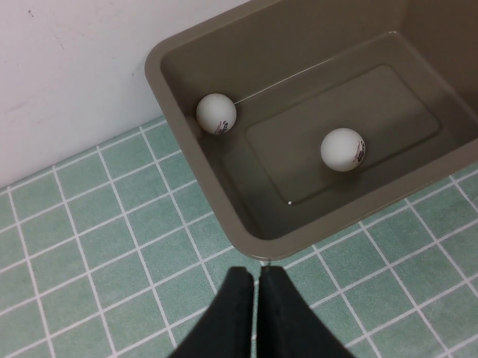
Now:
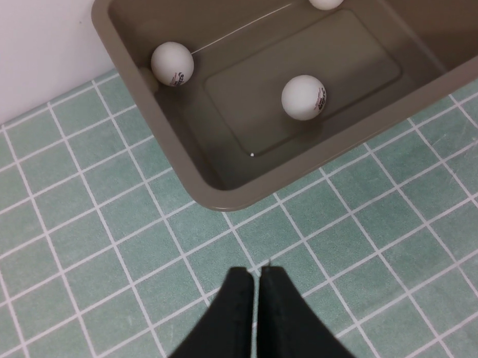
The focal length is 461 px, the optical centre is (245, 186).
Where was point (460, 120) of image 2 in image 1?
out of view
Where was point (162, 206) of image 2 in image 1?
[201, 250]
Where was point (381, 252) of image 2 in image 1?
[420, 308]
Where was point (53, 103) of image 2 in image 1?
[101, 146]
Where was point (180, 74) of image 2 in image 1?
[224, 123]
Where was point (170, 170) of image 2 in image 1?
[210, 214]
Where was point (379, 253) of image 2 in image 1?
[418, 309]
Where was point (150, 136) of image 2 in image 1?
[192, 181]
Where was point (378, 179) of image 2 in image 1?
[417, 232]
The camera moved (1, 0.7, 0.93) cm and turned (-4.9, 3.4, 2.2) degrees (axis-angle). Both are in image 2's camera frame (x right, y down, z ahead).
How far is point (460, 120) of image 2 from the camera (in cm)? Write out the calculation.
Same point in image 1: out of view, so can't triangulate
Depth ≈ 43.2 cm
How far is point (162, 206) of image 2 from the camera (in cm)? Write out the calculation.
Same point in image 1: (201, 250)
Lens distortion: small
Corrected for the turn = (201, 250) rotated by (4.9, -3.4, -2.2) degrees = (175, 213)
Disparity in x = 175 − 162 = 13 px
Pixels from centre = 175 − 245 = -70 px
Depth = (focal length × move right − pixels from centre × move ahead) ÷ disparity = (461 × 1 − (-70) × 0.93) ÷ 13 = (461 − (-65.1)) ÷ 13 = 526.1 ÷ 13 = 40.5 cm
